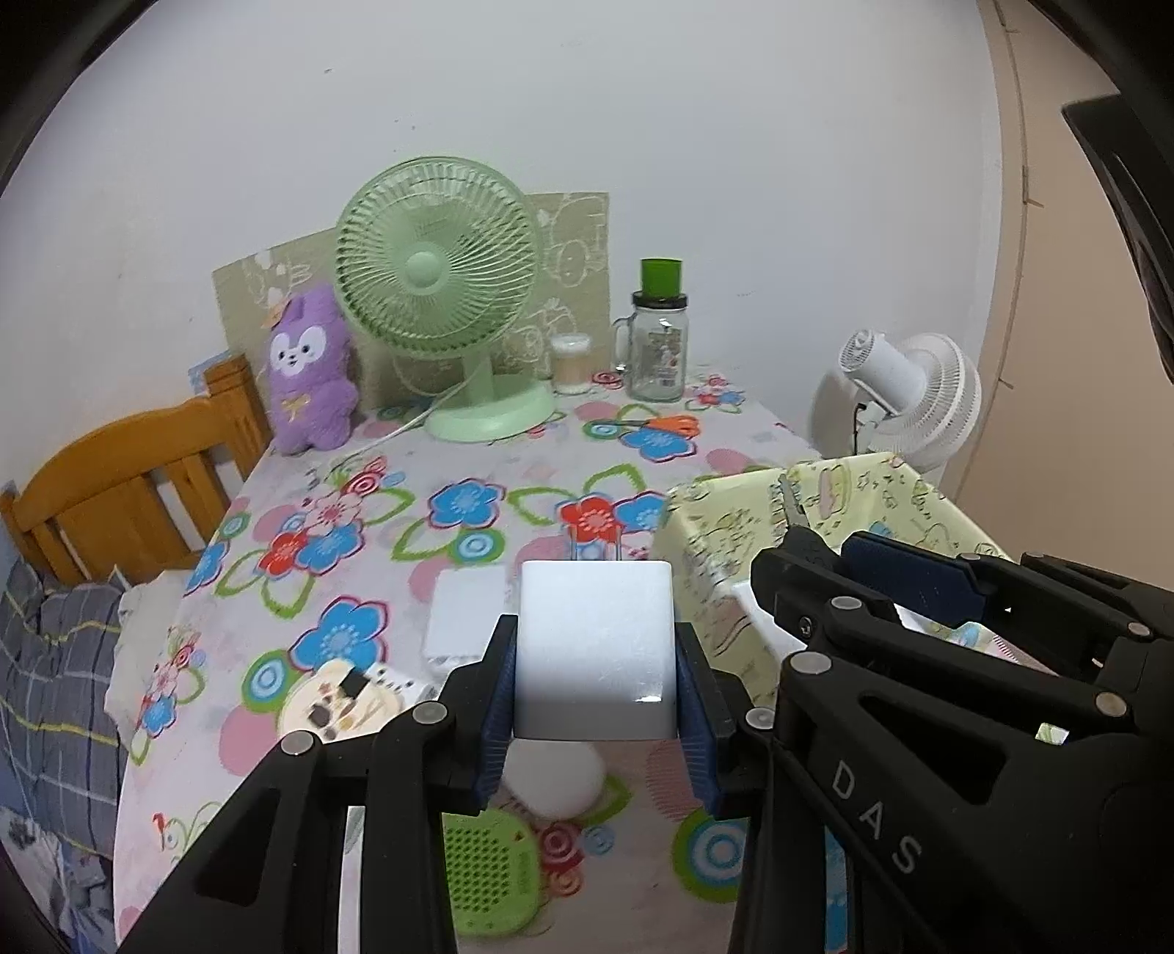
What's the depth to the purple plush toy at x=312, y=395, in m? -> 0.482 m
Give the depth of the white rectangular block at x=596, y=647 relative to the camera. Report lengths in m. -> 0.101 m
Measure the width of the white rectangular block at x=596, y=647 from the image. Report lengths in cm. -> 3.6 cm
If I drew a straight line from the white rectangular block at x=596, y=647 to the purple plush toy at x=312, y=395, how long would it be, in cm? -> 55.3 cm
